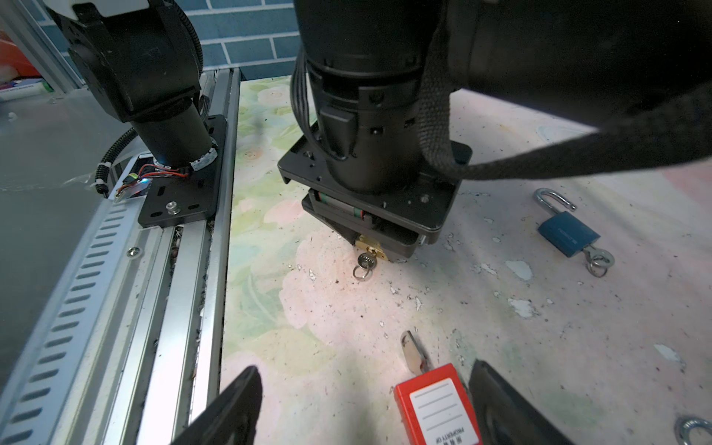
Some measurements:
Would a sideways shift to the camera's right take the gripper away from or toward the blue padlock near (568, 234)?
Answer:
toward
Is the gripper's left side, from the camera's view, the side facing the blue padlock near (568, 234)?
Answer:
no
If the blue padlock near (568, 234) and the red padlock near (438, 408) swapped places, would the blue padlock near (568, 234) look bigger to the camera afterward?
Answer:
yes
